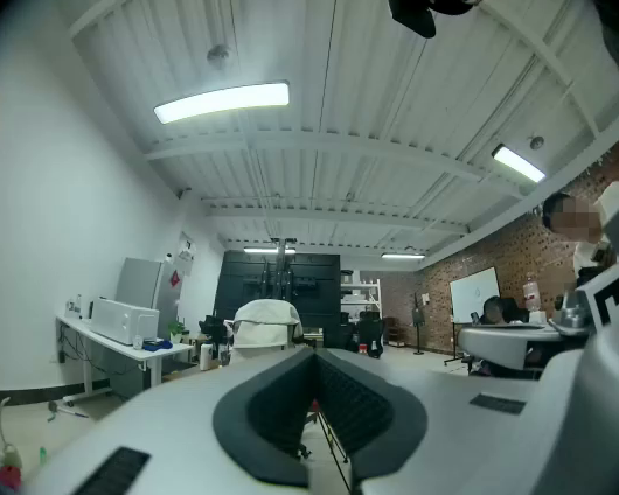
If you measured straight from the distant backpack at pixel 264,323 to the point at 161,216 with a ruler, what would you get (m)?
2.70 metres
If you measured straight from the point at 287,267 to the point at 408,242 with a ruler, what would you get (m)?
4.45 metres
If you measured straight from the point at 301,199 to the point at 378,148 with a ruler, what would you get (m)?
1.72 metres
